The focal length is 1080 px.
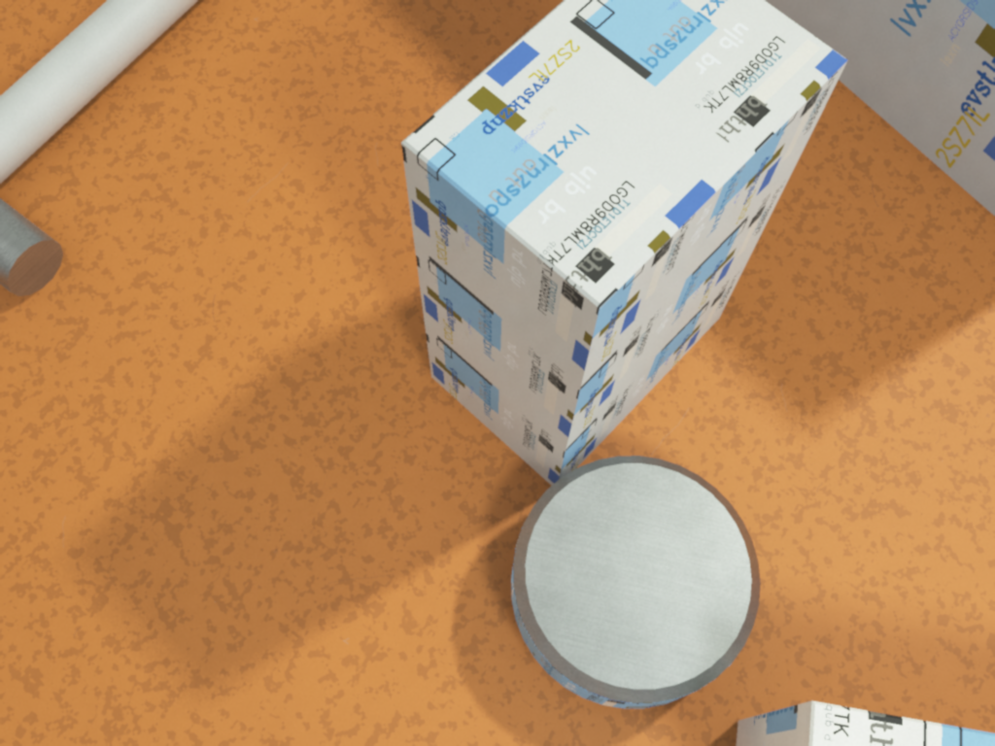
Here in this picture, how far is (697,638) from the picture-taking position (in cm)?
36.0

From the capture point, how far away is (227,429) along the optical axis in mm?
421

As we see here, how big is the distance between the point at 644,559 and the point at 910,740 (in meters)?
0.104

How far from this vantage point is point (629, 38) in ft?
0.932

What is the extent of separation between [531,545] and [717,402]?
4.16 inches

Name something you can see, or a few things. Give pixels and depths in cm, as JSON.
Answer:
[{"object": "box", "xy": [602, 205], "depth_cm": 26.6}]

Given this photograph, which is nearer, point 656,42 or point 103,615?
point 656,42

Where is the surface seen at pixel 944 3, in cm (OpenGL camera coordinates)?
(16.9, 13.9, -40.7)

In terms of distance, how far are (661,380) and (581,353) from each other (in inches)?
5.89

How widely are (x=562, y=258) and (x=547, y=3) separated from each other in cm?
27.5

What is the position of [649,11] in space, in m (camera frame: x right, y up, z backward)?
(0.040, 0.096, -0.287)

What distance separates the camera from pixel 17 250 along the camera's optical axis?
1.372 ft

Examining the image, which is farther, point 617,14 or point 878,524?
point 878,524

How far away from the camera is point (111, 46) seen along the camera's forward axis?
0.459m

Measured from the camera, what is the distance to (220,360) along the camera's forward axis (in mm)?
431

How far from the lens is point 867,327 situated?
0.439m

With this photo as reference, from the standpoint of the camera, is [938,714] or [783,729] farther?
[938,714]

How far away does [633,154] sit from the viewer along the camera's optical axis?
0.271m
